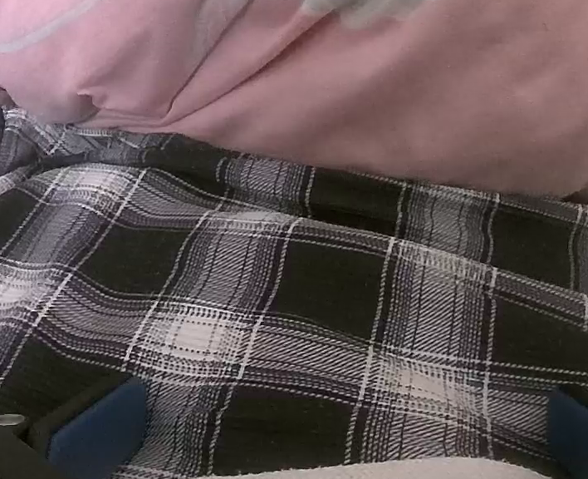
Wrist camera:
the surface at (310, 163) further from lens than the surface at (62, 394) yes
How far into the scene is the surface at (291, 297), counting from the camera? The surface at (291, 297) sits about 0.168m away.
Quick one: depth of the surface at (145, 7)? The camera is 0.190m from the surface at (145, 7).
How far does the surface at (329, 125) lie from the point of view of this shot? 0.201m from the camera.
Say the depth of the surface at (66, 372). The surface at (66, 372) sits about 0.146m away.
From where this photo was taken, how far away is the surface at (546, 167)? The camera is 0.195m from the surface at (546, 167).
how far the surface at (145, 7) from the surface at (66, 372) Around 0.117m.
